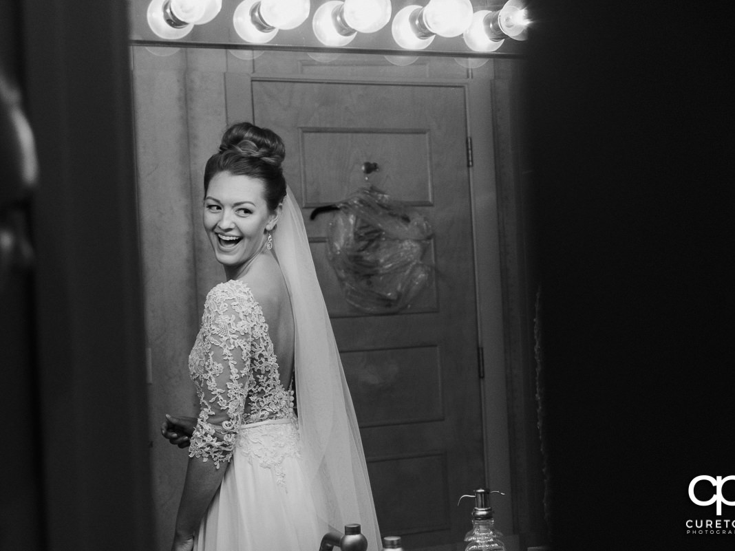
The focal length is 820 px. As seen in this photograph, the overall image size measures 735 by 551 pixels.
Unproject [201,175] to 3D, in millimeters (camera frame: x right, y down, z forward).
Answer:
(-299, -181, 1474)

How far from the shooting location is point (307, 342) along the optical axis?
129cm

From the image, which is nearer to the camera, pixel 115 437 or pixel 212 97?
pixel 115 437

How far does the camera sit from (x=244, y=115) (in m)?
1.50

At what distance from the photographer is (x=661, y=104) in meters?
0.81

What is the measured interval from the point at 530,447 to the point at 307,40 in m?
0.80

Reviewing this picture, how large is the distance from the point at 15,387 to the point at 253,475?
2.13ft

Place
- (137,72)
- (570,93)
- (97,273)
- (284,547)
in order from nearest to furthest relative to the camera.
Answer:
(97,273) → (570,93) → (284,547) → (137,72)

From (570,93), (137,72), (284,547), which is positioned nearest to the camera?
(570,93)

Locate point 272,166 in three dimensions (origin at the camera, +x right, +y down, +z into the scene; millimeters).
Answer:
(-154, -176, 1323)

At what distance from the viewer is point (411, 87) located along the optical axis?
1601mm

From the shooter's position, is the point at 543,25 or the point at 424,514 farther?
the point at 424,514

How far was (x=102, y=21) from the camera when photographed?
658mm

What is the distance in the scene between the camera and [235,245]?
131 cm

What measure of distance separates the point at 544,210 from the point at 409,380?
0.92 m

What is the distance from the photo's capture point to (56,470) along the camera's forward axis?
0.63 meters

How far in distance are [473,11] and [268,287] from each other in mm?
677

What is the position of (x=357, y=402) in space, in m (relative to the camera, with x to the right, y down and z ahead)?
(-0.02, 0.25, 1.59)

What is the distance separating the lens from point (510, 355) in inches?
65.0

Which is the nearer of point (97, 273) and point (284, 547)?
point (97, 273)

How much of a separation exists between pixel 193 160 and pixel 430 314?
1.82 feet

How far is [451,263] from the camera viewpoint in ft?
5.46

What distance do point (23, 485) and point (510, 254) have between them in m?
1.20
